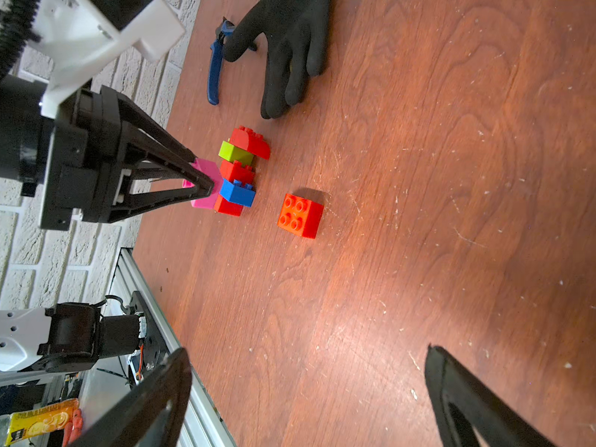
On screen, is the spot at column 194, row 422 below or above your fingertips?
below
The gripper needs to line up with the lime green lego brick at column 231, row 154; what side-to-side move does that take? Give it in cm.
9.7 cm left
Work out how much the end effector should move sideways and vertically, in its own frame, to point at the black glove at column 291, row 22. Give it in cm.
2.4 cm left / 14.7 cm up
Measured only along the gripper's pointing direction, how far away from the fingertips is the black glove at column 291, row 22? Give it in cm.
28.1 cm
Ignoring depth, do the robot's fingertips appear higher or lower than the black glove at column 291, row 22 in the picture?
lower
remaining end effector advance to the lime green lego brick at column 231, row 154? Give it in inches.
9.5 in
